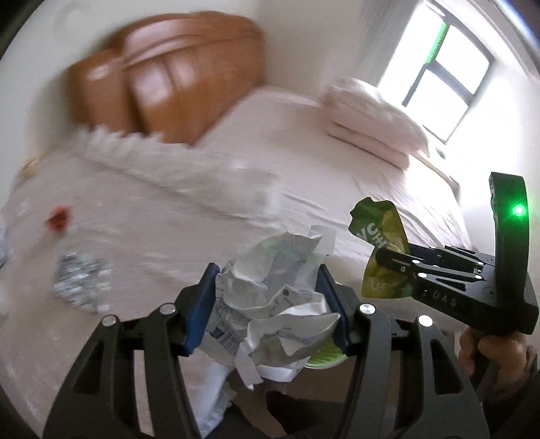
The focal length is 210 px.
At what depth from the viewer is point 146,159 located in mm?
314

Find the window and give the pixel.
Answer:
[449, 73]

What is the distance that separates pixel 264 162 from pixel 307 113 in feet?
2.267

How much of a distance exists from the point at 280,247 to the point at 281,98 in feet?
4.987

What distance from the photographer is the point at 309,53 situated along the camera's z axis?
48.39 inches

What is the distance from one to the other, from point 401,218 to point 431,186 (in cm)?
71.0

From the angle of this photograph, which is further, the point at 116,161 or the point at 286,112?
the point at 286,112

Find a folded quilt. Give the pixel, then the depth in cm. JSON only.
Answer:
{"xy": [371, 125], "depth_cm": 99.3}

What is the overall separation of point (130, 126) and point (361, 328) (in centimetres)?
66.0

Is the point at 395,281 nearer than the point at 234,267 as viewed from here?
No

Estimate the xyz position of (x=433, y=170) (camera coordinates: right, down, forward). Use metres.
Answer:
(1.548, -0.460, 1.411)

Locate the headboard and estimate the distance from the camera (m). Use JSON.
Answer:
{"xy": [169, 78], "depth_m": 0.511}

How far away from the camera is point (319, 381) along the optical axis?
32.06 inches

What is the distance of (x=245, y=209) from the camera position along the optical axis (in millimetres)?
293

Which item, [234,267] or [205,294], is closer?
[205,294]

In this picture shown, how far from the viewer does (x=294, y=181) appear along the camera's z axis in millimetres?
835

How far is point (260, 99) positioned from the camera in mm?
1243

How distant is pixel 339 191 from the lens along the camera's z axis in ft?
2.854

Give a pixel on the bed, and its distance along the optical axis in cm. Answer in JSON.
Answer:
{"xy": [338, 189], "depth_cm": 87.4}

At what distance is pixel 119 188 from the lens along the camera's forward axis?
10.85 inches

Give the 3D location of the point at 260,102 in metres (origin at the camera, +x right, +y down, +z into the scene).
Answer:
(-0.034, -0.770, 1.212)
